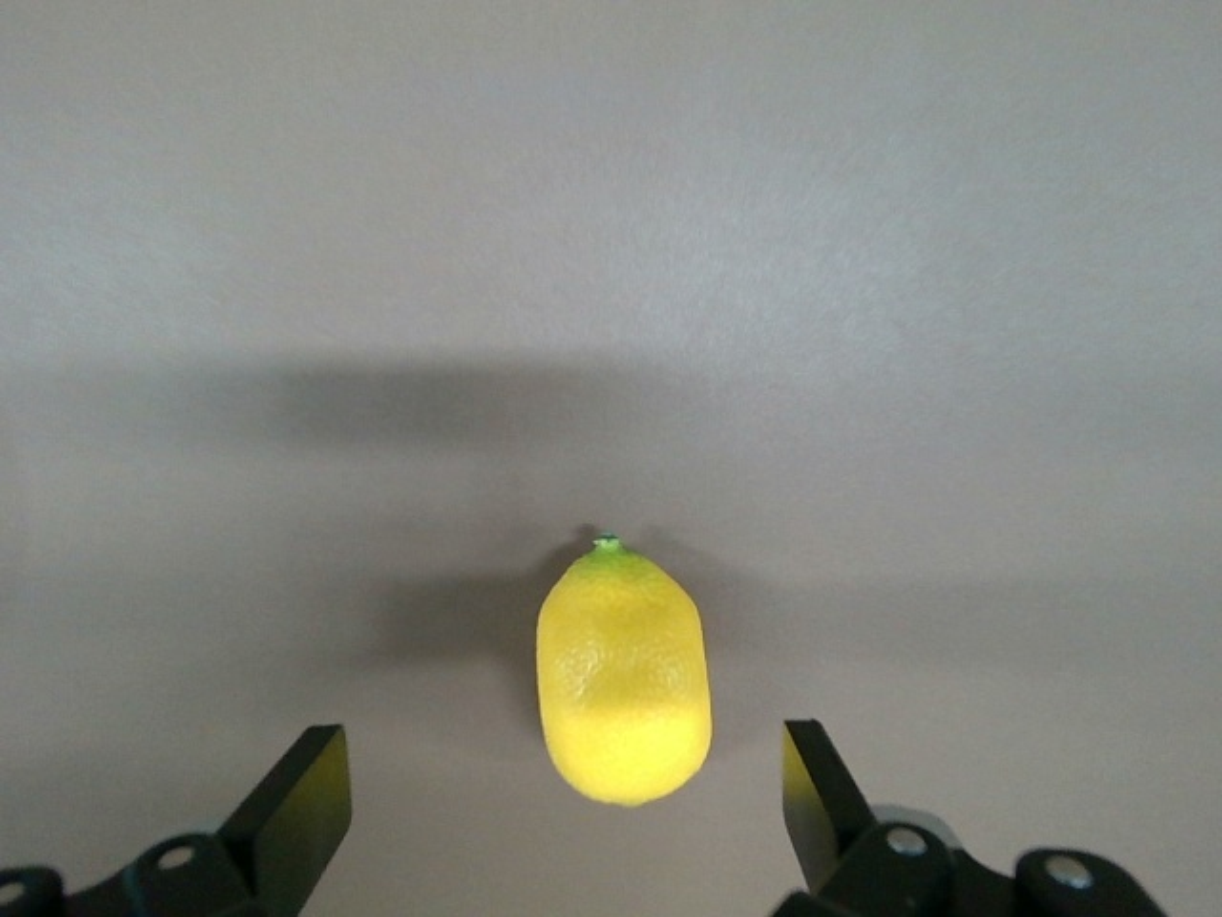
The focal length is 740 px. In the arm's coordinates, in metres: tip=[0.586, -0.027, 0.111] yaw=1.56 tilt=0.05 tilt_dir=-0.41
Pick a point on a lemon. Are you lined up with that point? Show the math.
Lemon: at (625, 669)
Where the gripper would land: (581, 630)
Gap right in the picture ≈ 0.012 m
Gap up in the picture ≈ -0.010 m
Picture right, in the arm's axes = (cos(yaw), sin(yaw)) = (cos(1.56), sin(1.56)) = (0.011, 1.000)
Picture up, in the arm's axes = (-sin(yaw), cos(yaw)) = (-1.000, 0.011)
Move = gap right × picture right + gap up × picture up = 0.012 × (0.011, 1.000) + (-0.010) × (-1.000, 0.011) = (0.010, 0.012) m
Goal = tip + move = (0.586, -0.027) + (0.010, 0.012) = (0.596, -0.015) m
Distance to move = √(0.010² + 0.012²) = 0.016 m
Lined up (within 0.02 m)? 0.016 < 0.02, so yes
